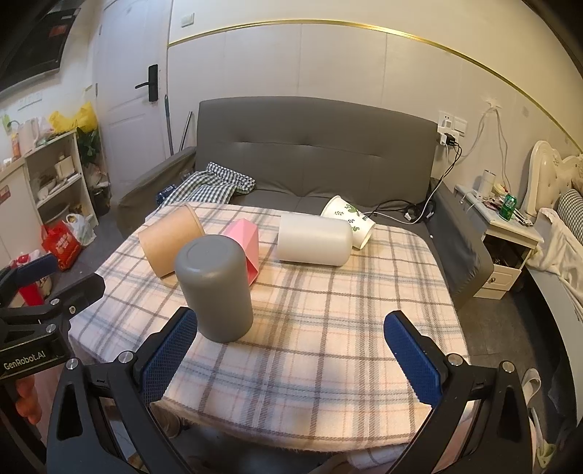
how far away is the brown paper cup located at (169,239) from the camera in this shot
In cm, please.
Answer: Roughly 26.7 cm.
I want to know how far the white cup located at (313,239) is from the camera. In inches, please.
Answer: Roughly 11.9 in.
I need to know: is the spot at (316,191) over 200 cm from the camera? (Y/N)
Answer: N.
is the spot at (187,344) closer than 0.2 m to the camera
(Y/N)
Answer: Y.
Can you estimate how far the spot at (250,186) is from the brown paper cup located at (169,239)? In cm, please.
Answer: Roughly 77.4 cm.
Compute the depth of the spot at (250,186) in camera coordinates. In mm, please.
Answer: Roughly 995 mm.
